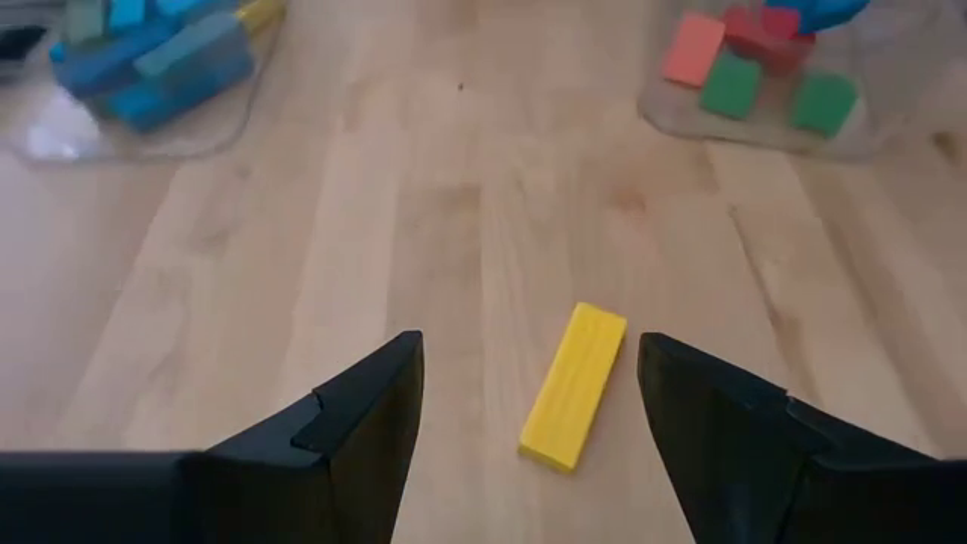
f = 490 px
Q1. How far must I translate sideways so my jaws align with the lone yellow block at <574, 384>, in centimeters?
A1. right by 2.7 centimeters

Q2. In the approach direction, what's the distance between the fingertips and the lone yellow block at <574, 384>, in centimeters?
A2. 8.3 centimeters

